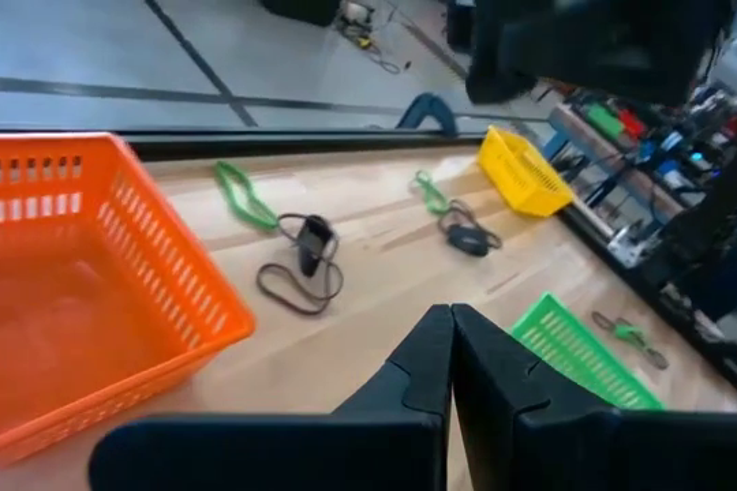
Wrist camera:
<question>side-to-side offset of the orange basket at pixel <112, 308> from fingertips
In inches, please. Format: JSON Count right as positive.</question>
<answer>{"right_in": -7.0}</answer>
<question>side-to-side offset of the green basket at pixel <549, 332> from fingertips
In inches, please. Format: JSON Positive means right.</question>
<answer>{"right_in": 4.7}</answer>
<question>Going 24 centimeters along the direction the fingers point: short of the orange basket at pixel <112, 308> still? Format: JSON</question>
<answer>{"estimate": false}</answer>
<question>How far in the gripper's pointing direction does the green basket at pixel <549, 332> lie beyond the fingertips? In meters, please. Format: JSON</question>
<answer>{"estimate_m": 0.276}</answer>
